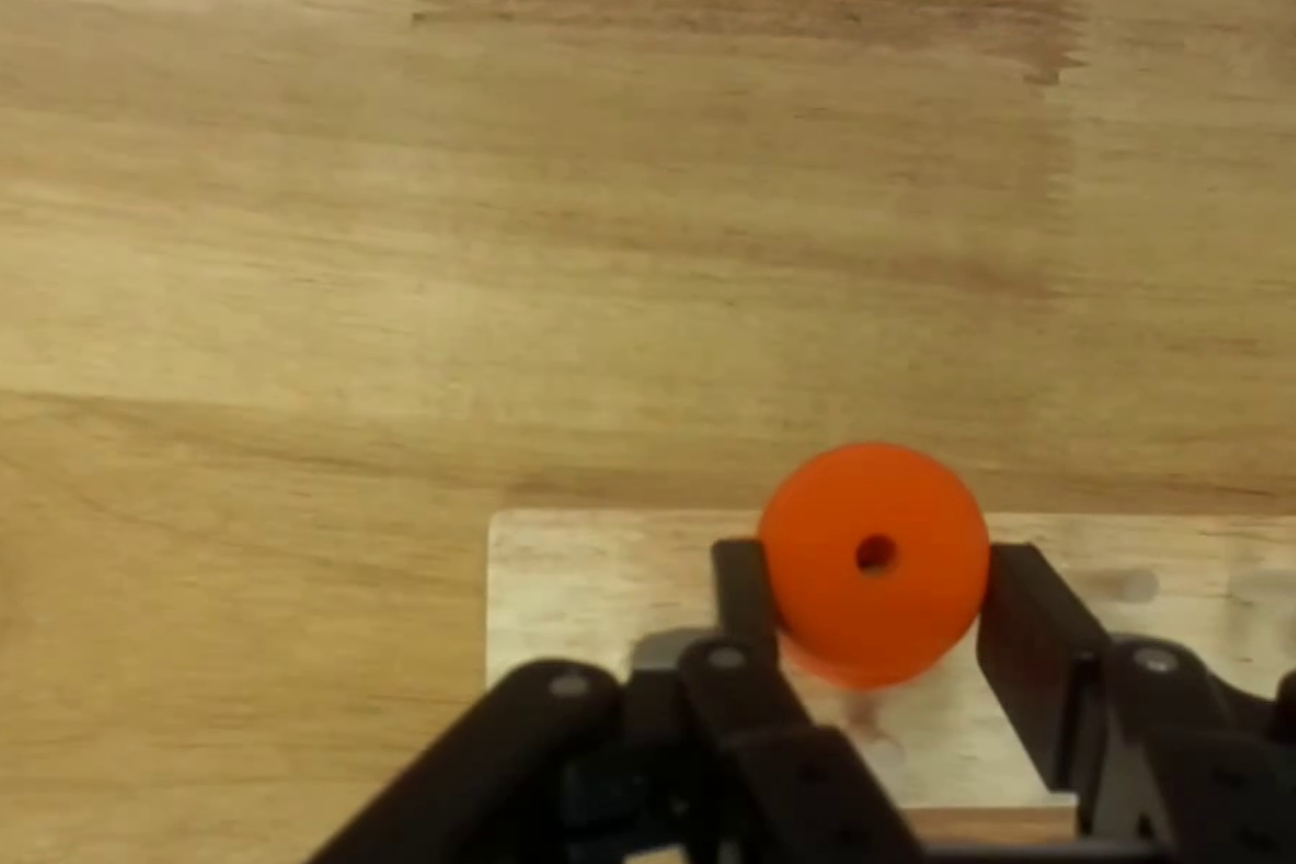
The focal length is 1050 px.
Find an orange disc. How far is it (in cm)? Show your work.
Location: (873, 524)
Opposite edges: (851, 445), (908, 678)
Size in pixels = √((908 − 851)² + (678 − 445)²) = 240 px
Actual size ≈ 3.7 cm
Distance = focal length × actual size ÷ size in pixels = 1050 × 3.7 ÷ 240 = 16.2 cm
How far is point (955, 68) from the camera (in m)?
0.21
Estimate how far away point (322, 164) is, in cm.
20.4
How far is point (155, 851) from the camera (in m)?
0.19
